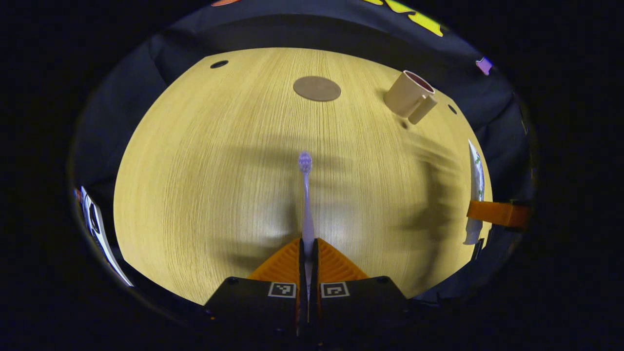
How far is point 355,283 from point 348,79 (mm)?

It comes to 390 millimeters.

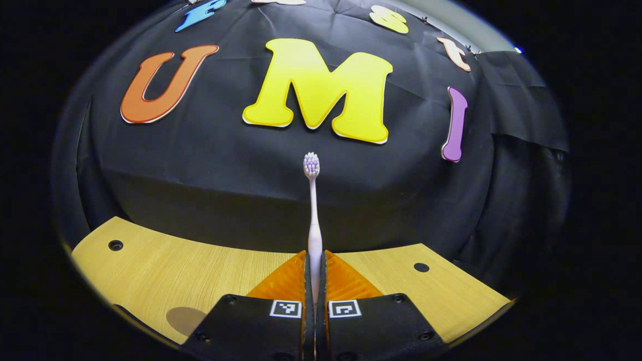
How far is point 362,160 from point 442,161 (mm)?

It comes to 301 millimeters.

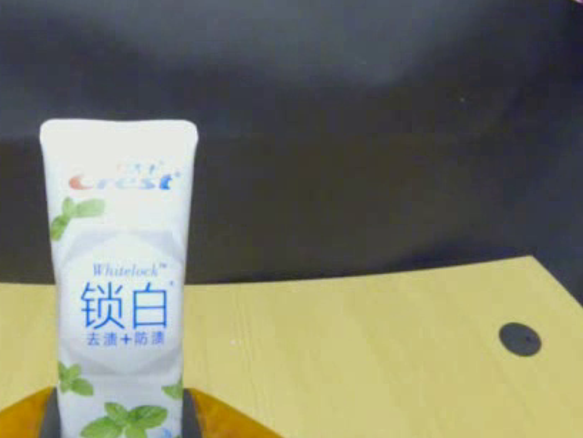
How far is point 401,354 from point 357,338 (mm)?

It comes to 46 millimeters.

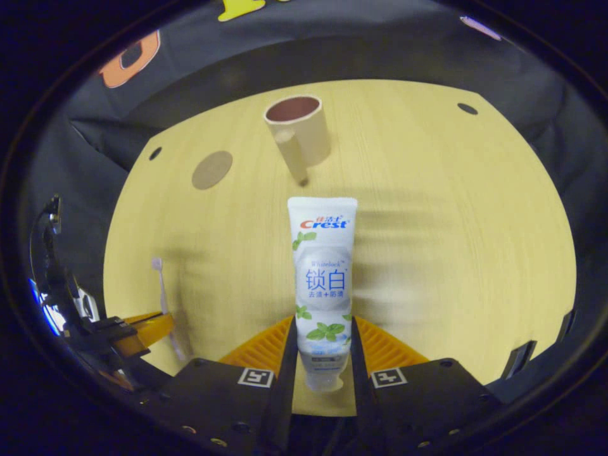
How far is point 398,270 from point 317,220 (mm)?

It comes to 132 millimeters.

